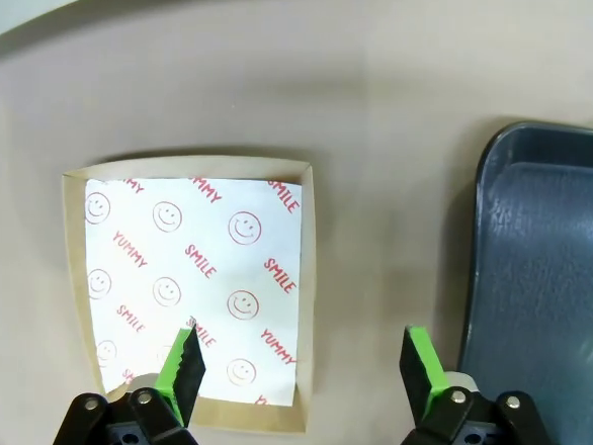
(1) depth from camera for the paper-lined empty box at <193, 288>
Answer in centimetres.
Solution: Close to 20.1cm.
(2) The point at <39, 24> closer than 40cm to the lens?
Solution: Yes.
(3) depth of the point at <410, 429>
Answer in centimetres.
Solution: It's about 20.5cm away.
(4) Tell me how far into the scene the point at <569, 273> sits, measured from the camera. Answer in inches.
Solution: The camera is 6.8in from the point at <569, 273>.
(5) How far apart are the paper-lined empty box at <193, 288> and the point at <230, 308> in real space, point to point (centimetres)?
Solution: They're about 2.4cm apart.
